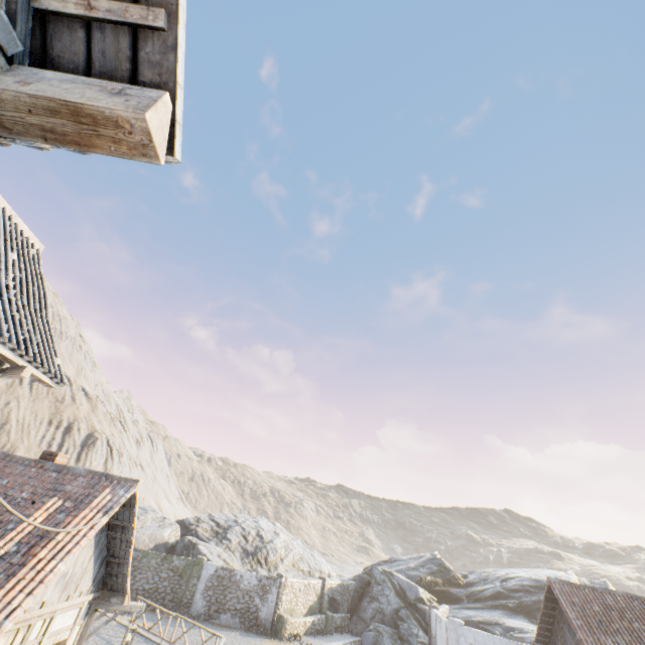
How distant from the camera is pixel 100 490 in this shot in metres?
8.73

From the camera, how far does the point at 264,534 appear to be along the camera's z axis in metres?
33.3

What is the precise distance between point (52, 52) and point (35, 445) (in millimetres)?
58519

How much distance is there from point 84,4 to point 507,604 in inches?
1599

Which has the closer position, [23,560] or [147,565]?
[23,560]

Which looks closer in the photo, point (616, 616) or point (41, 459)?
point (41, 459)

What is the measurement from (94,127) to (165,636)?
24.8m

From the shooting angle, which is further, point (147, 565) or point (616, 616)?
point (147, 565)

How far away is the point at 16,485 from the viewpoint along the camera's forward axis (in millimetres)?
8359

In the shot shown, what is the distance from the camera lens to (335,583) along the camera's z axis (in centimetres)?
2838

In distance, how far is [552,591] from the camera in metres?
16.2

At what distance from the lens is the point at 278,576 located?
23000 millimetres

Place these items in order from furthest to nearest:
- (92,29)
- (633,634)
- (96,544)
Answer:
1. (633,634)
2. (96,544)
3. (92,29)

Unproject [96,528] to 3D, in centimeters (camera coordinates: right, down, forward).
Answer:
(-535, 488, 763)

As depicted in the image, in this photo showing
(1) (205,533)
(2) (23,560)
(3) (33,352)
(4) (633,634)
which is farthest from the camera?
(1) (205,533)

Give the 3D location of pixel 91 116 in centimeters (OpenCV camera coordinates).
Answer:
(-110, -98, 153)

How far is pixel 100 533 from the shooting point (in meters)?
9.24

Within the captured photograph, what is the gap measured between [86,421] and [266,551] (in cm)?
4198

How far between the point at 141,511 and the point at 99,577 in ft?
79.0

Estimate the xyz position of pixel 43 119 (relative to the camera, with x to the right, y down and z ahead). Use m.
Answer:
(-1.37, -1.00, 1.58)

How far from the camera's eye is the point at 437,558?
1314 inches

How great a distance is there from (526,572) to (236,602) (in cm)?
2866

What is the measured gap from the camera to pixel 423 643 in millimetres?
22234
